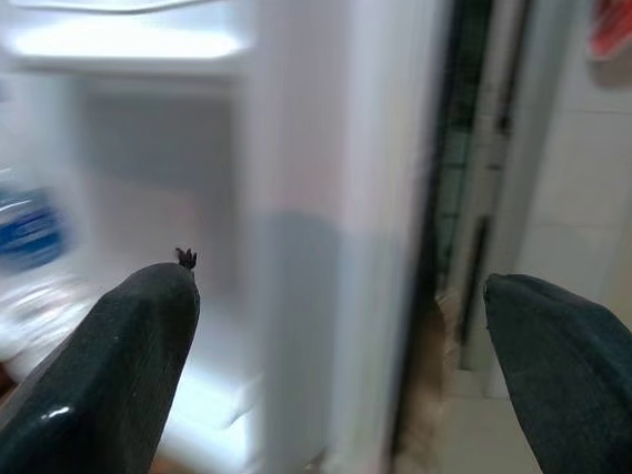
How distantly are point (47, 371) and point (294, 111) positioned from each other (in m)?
0.160

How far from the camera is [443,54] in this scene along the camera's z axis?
0.213 m

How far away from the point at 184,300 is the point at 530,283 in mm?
69

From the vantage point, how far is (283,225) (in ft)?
0.724

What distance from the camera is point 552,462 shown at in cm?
7.6

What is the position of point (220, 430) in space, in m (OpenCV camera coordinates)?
(-0.065, 0.132, 0.307)

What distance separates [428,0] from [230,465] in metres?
0.285

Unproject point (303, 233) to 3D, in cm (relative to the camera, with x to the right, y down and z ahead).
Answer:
(-0.6, -0.1, 23.0)

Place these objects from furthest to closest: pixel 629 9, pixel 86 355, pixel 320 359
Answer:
pixel 629 9 → pixel 320 359 → pixel 86 355

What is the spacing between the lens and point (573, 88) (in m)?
0.957

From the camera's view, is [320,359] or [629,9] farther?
[629,9]

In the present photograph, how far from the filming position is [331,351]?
0.935 feet

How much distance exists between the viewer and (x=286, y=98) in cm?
19.5

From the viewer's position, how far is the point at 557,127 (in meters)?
0.981

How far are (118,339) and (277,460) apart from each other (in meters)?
0.264

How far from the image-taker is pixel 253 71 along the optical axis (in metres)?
0.184

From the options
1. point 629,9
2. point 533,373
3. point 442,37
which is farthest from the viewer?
point 629,9

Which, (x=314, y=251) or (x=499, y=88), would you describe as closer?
(x=314, y=251)

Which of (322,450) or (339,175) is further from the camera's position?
(322,450)

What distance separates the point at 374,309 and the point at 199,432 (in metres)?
0.153

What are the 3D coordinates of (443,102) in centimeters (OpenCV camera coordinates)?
(6.2, -6.6, 22.5)

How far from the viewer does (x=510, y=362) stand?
9.2 centimetres

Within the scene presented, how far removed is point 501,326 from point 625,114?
3.589 ft
